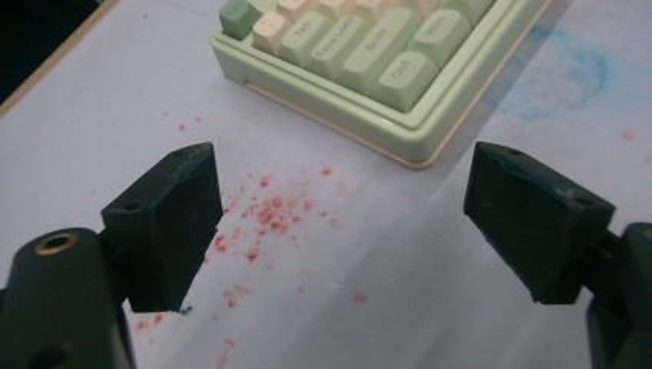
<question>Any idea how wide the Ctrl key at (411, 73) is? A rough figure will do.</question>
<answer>0.02m</answer>
